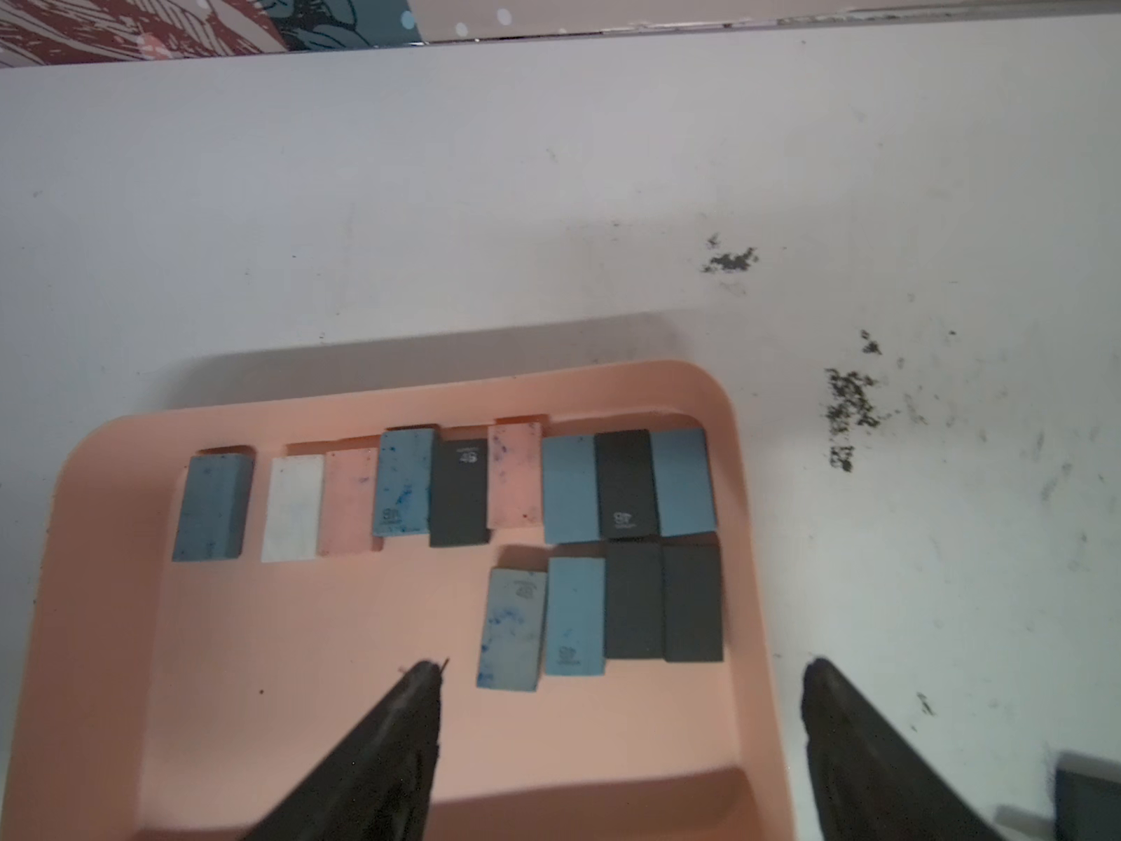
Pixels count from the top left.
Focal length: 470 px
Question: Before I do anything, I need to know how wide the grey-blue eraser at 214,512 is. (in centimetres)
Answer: Around 2.8 cm.

